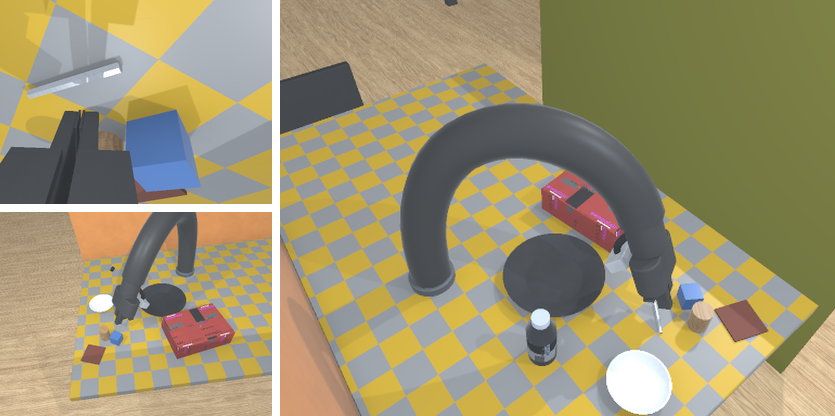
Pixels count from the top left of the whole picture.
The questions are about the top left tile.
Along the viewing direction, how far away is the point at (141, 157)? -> It's 12.8 cm away.
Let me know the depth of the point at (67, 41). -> Its depth is about 10.3 cm.
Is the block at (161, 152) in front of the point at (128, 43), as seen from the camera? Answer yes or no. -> no
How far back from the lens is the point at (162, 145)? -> Around 12.9 cm.
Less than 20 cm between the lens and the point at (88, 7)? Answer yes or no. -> yes
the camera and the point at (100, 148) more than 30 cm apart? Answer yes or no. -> no
